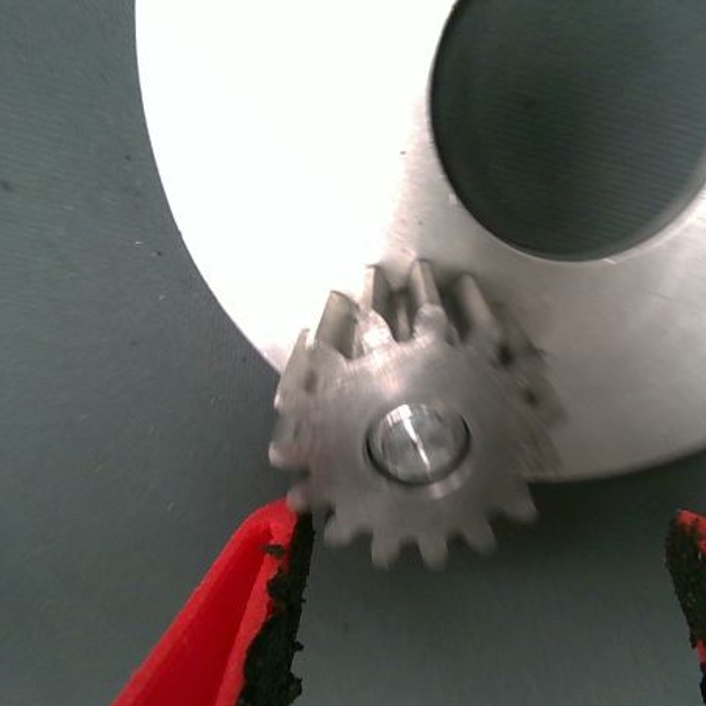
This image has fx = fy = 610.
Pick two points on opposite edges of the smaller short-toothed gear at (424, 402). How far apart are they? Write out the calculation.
Real size ≈ 4.6 cm
Edges: (372, 540), (473, 276)
Size in pixels = √((473 − 372)² + (540 − 276)²) = 283 px
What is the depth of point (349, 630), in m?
0.146
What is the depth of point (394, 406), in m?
0.082
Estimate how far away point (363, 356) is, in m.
0.080
